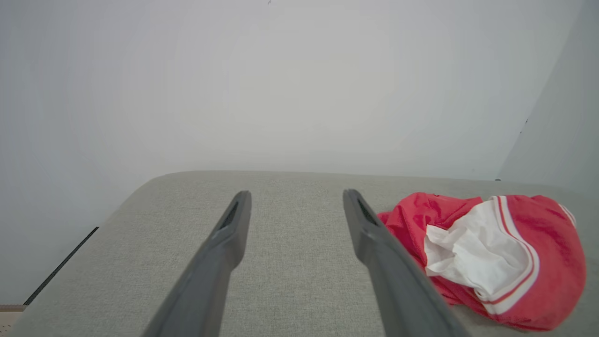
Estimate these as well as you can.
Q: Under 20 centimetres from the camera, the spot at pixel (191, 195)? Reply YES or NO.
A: NO
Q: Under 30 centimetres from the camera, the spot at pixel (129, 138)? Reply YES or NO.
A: NO
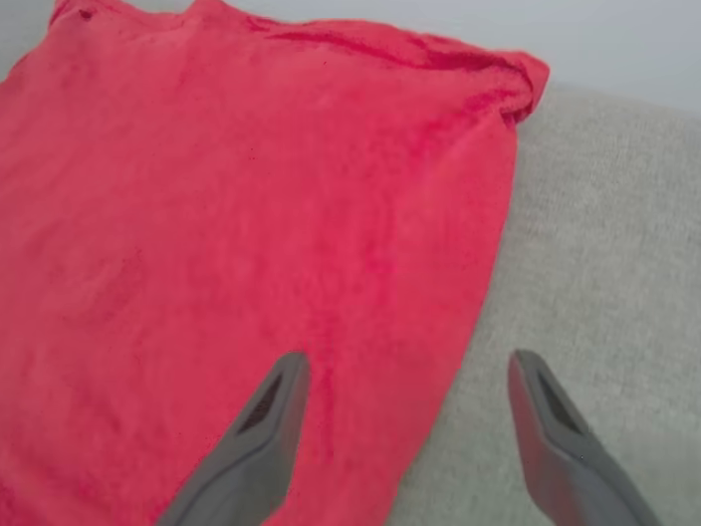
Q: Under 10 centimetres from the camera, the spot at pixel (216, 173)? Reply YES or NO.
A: NO
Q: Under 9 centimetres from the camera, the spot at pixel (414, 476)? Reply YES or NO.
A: NO
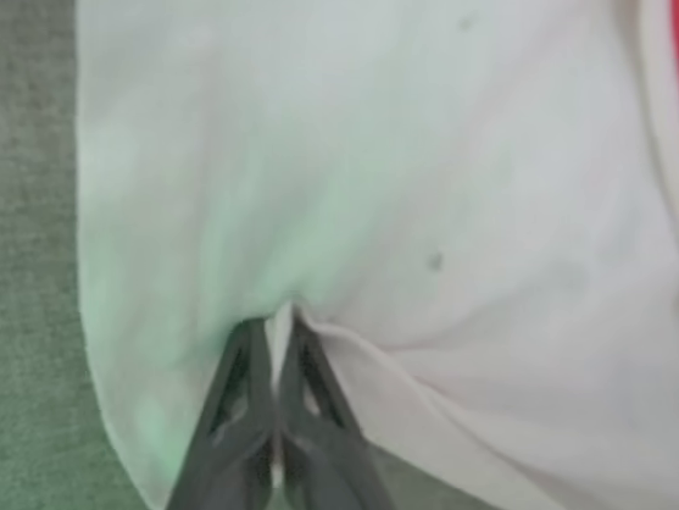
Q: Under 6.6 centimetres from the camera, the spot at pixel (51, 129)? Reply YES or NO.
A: NO
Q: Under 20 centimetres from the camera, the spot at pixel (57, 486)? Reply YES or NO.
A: YES
